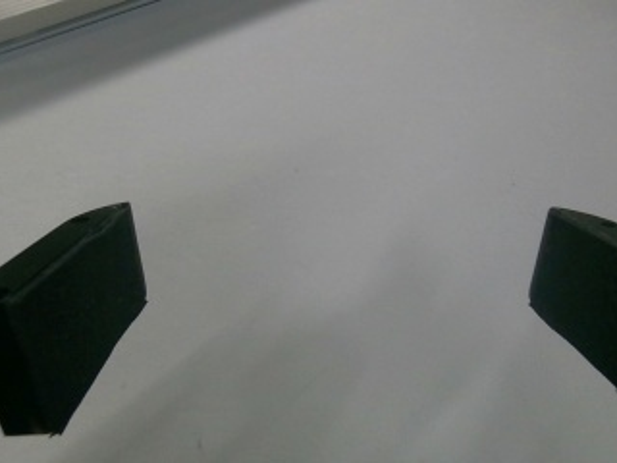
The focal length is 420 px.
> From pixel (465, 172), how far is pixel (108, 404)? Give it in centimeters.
15.6 cm
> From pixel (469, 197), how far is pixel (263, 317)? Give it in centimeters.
9.7 cm
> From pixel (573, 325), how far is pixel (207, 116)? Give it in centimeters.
15.7 cm
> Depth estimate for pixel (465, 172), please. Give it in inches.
7.0 in
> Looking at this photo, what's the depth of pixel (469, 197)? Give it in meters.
0.171 m
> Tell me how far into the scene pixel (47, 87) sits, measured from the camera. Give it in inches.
7.4 in
